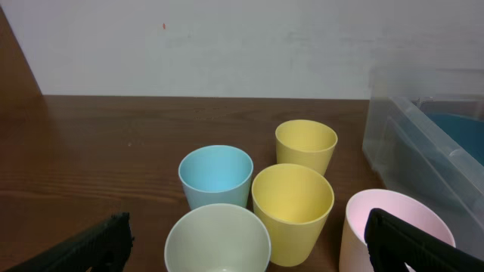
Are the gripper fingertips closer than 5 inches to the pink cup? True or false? False.
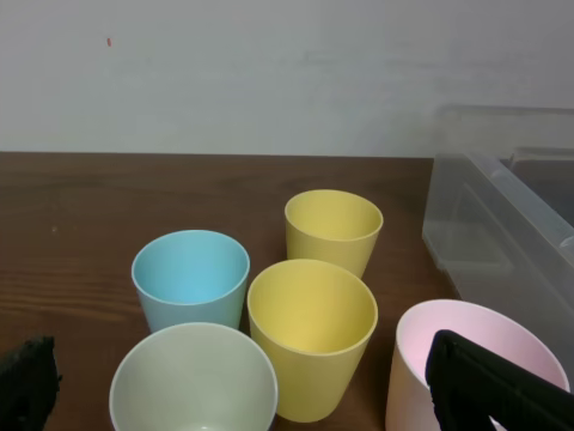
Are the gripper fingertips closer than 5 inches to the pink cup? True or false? False.
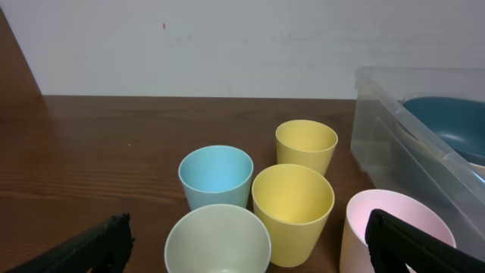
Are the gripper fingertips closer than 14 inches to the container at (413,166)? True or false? True.
